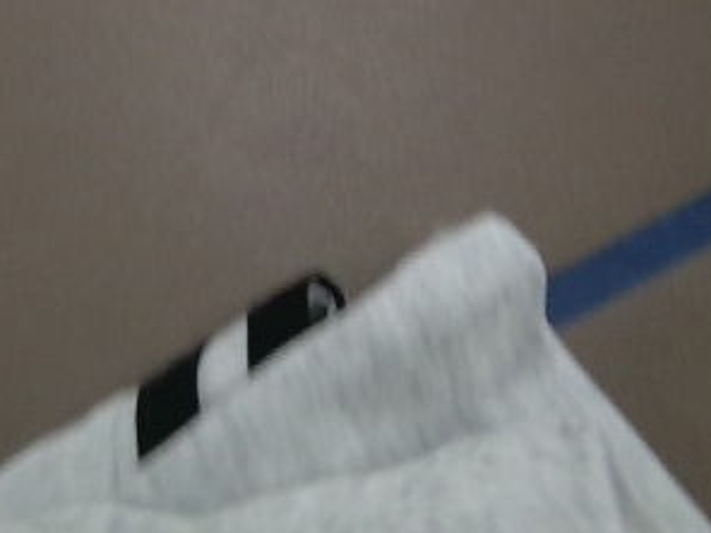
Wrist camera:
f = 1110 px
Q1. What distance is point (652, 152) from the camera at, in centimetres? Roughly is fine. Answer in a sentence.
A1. The estimated depth of point (652, 152) from the camera is 24 centimetres.

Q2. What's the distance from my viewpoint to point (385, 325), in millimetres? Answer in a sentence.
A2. Along the camera's viewing axis, point (385, 325) is 211 millimetres out.

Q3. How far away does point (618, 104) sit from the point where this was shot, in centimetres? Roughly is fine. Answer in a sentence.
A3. The camera is separated from point (618, 104) by 24 centimetres.

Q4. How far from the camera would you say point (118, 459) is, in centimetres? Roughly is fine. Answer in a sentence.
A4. From the viewpoint of this photo, point (118, 459) is 20 centimetres away.

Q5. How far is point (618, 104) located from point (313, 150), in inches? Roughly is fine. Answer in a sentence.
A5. The distance separating point (618, 104) and point (313, 150) is roughly 3 inches.

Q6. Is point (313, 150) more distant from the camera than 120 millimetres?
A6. Yes

